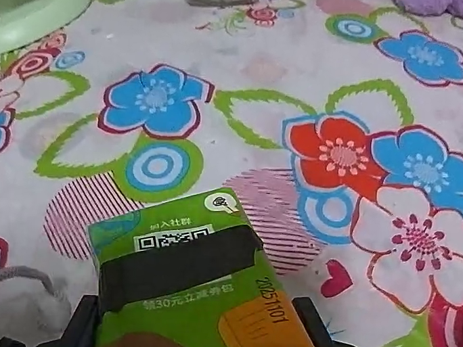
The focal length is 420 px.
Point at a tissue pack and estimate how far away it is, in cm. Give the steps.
Position in the image: (200, 314)
Opposite edges: (96, 336), (284, 292)
Size in the image = sqrt((284 - 96)^2 + (336 - 292)^2) = 193 px
Physical size: about 4.7 cm
Distance = focal length * physical size / size in the image = 420 * 4.7 / 193 = 10.2 cm
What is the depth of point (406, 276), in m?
0.166
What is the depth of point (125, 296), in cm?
10.4
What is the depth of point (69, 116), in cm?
26.4
